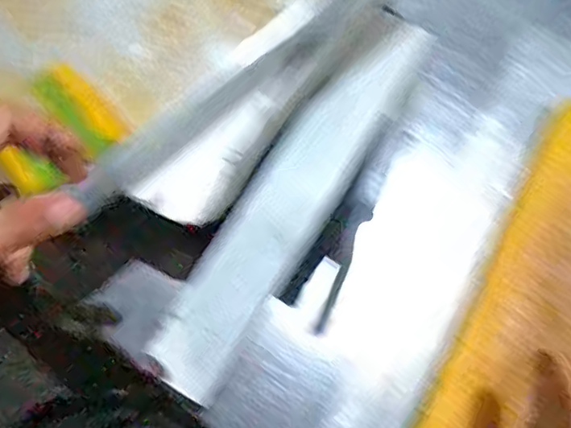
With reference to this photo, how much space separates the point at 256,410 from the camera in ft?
1.733

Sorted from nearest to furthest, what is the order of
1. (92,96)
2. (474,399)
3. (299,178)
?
(92,96), (474,399), (299,178)

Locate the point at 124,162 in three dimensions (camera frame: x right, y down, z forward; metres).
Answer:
(-0.130, -0.042, 0.440)

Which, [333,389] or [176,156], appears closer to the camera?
[176,156]

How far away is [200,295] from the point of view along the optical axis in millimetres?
526

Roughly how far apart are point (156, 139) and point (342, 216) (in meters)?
0.213

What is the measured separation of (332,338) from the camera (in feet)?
1.785

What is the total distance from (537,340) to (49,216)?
16.91 inches

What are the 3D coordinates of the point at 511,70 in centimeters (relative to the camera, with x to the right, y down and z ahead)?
(25.6, -16.3, 61.5)

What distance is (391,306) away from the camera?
55.3 centimetres

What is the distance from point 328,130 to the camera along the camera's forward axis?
564 mm

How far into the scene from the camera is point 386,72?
1.904 feet

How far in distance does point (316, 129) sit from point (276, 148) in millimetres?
47

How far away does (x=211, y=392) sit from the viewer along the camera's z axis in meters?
0.525

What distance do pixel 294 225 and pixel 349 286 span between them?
0.083 m

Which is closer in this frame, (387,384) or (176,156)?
(176,156)

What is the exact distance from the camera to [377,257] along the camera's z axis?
22.24 inches

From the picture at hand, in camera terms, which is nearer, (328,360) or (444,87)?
(328,360)

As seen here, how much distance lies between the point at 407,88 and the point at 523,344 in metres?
0.285

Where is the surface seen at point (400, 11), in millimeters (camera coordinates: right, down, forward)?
(122, -214, 573)

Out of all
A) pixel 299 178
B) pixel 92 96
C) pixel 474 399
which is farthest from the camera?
pixel 299 178

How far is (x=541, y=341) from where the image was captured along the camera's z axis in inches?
19.37

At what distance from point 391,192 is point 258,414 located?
26.4cm
